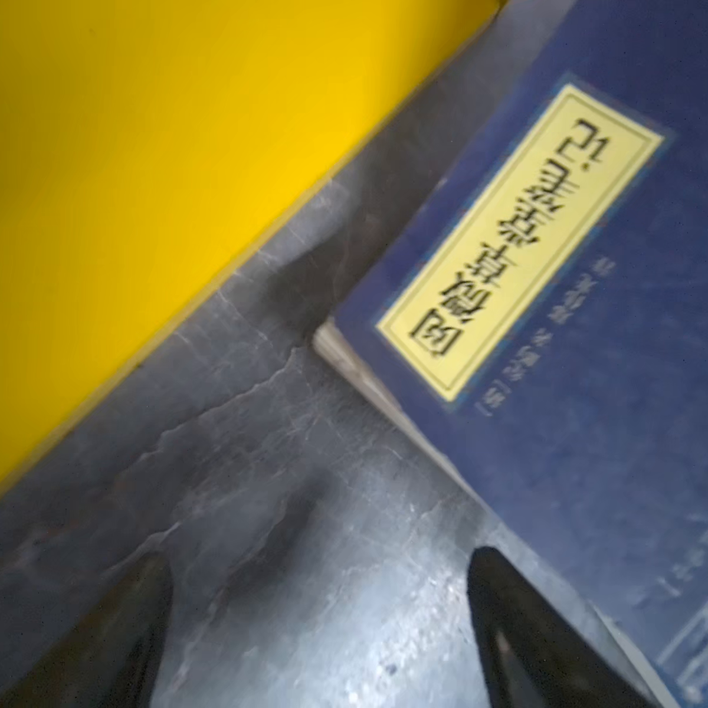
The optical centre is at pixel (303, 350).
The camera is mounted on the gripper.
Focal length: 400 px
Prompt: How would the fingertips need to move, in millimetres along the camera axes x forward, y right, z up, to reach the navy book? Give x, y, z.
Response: 3, 72, 56

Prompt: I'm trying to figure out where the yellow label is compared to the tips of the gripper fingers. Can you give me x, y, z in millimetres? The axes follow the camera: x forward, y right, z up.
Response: 9, 72, 99

